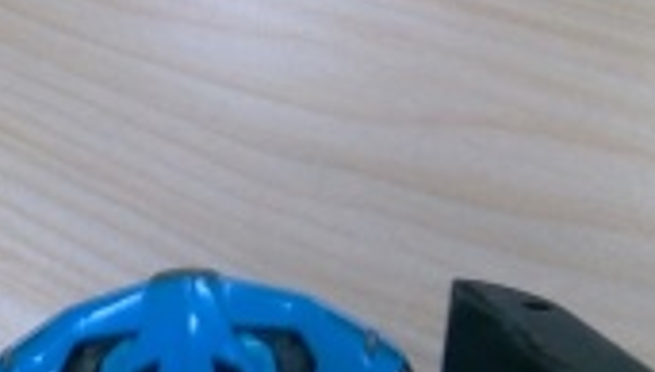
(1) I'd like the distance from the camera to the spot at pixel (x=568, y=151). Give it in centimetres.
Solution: 18.5cm or so.
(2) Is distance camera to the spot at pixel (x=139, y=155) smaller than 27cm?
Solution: yes
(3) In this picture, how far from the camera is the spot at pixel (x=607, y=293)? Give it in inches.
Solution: That's 6.4in.
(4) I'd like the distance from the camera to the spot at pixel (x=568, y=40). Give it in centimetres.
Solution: It's about 20.7cm away.
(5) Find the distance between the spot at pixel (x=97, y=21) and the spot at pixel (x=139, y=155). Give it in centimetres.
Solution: The distance is about 4.9cm.
